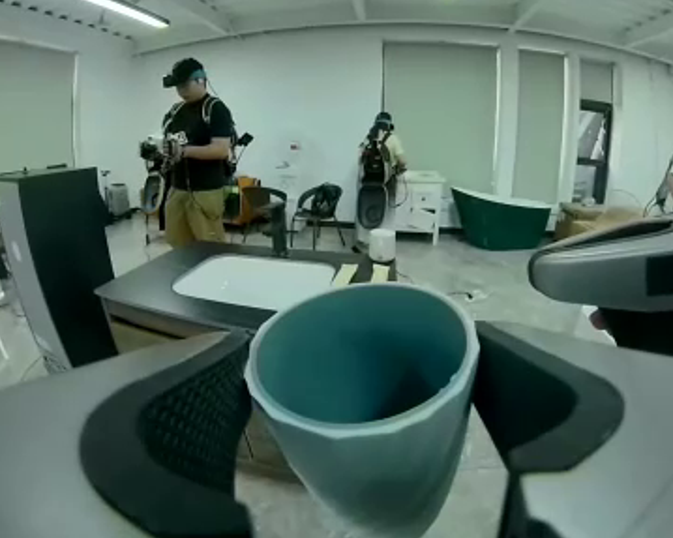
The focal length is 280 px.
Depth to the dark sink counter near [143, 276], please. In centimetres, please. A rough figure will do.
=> 79
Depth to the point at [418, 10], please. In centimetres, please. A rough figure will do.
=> 230
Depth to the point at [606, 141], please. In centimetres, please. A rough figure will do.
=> 282
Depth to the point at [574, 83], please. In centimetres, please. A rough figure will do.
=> 244
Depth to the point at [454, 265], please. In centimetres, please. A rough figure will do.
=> 269
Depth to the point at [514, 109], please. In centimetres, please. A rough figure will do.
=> 278
